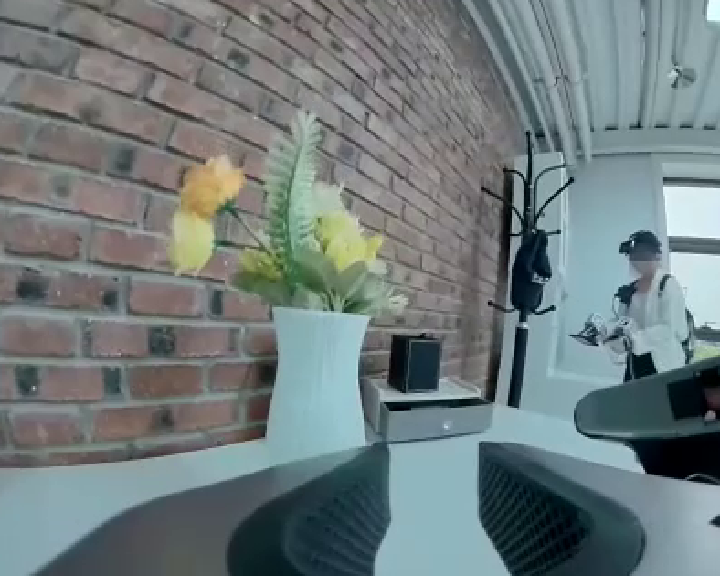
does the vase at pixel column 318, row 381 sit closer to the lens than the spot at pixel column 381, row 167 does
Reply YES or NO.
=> YES
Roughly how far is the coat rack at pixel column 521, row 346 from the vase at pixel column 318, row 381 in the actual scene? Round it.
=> roughly 97 cm
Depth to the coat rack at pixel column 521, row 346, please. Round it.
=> roughly 92 cm
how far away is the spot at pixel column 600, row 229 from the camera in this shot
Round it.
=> roughly 188 cm
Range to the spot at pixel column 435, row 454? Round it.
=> roughly 43 cm
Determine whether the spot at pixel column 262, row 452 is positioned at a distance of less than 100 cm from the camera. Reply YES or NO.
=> YES
